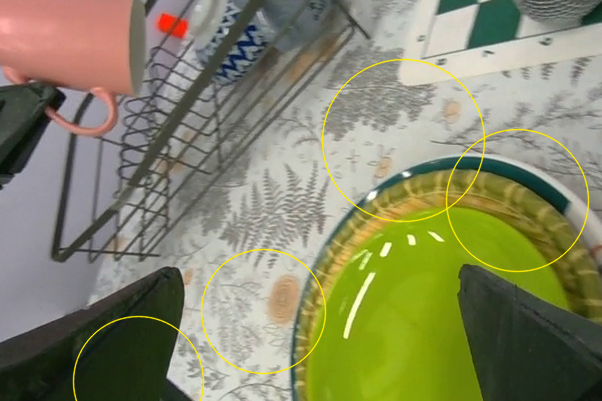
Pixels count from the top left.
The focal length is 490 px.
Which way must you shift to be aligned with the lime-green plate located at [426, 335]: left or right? In this image, the lime-green plate located at [426, 335] sits on the gripper's right.
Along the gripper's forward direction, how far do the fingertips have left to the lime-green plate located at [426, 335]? Looking down the gripper's axis, the fingertips are behind the lime-green plate located at [426, 335] by 1.3 inches.
